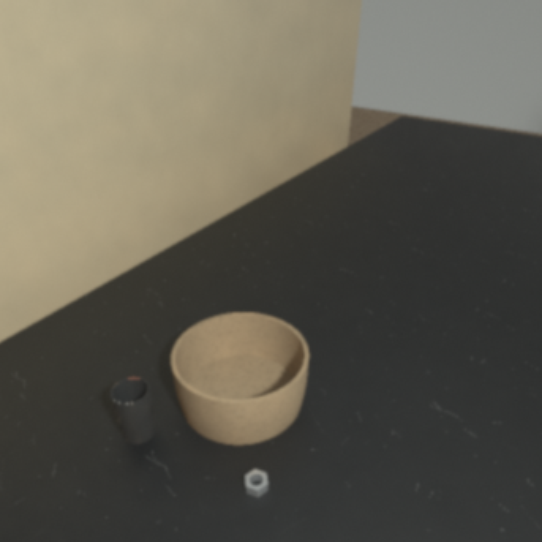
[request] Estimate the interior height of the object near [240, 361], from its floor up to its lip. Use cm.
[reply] 6cm
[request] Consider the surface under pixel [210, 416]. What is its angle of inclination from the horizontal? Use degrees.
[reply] 87 degrees
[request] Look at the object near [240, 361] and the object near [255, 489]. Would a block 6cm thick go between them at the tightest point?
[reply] No
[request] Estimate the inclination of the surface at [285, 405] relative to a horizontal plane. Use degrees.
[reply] 87 degrees
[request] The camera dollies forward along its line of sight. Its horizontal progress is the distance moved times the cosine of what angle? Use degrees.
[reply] 31 degrees
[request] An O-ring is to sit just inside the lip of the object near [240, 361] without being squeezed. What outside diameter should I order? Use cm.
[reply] 13cm
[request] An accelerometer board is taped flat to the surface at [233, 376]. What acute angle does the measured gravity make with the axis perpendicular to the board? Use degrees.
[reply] 0 degrees
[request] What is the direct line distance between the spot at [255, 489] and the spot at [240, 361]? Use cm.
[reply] 18cm
